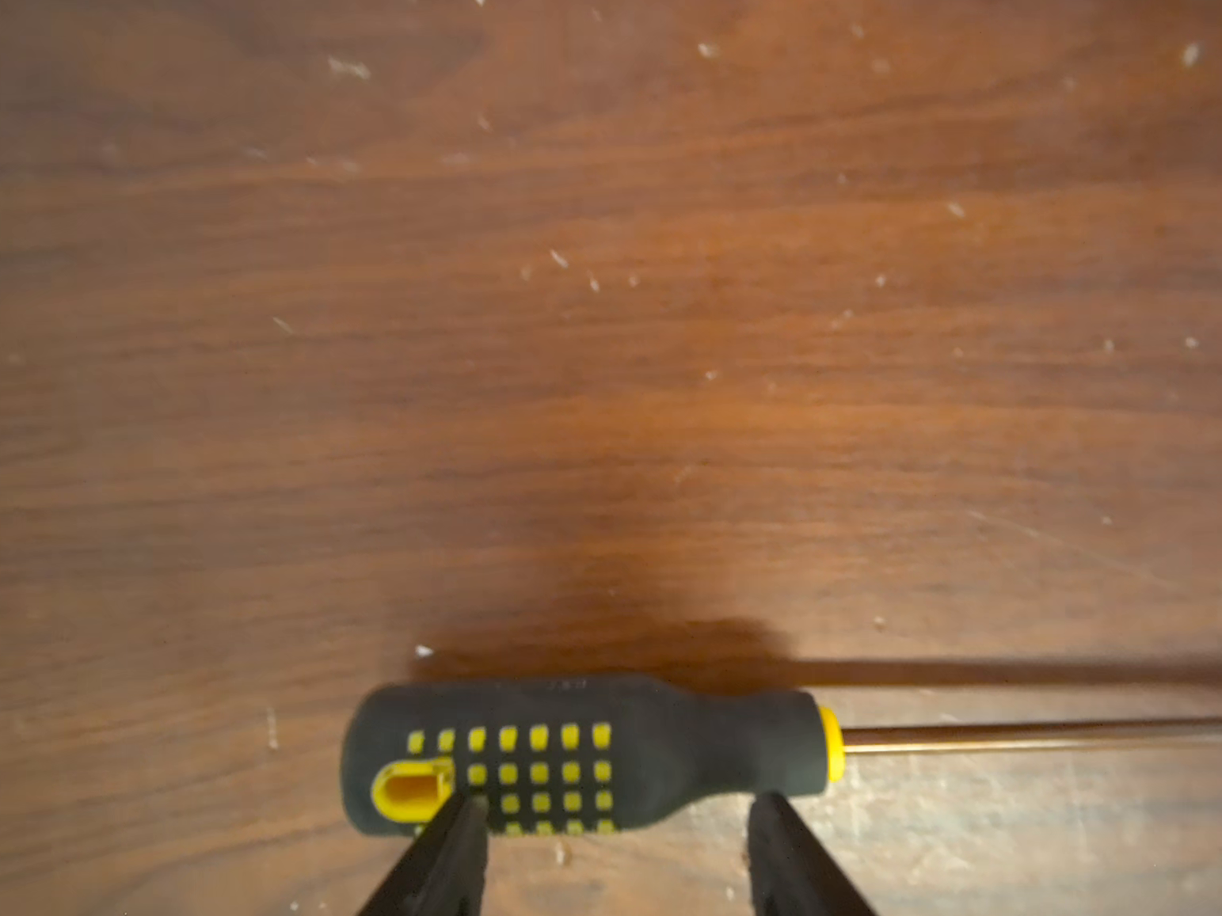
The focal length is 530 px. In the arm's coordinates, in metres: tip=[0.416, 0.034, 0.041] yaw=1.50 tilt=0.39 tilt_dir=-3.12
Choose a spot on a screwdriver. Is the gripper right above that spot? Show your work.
Screwdriver: at (574, 754)
Where the gripper would land: (610, 801)
Gap right in the image ≈ -0.006 m
Gap up in the image ≈ 0.009 m
Image right, in the arm's axes = (cos(yaw), sin(yaw)) = (cos(1.50), sin(1.50)) = (0.071, 0.997)
Image up, in the arm's axes = (-sin(yaw), cos(yaw)) = (-0.997, 0.071)
Move = gap right · image right + gap up · image up = -0.006 · (0.071, 0.997) + 0.009 · (-0.997, 0.071) = (-0.009, -0.005) m
Goal = tip + move = (0.416, 0.034) + (-0.009, -0.005) = (0.407, 0.029) m
Distance to move = √((-0.009)² + (-0.005)²) = 0.010 m
Lined up (within 0.02 m)? 0.010 < 0.02, so yes
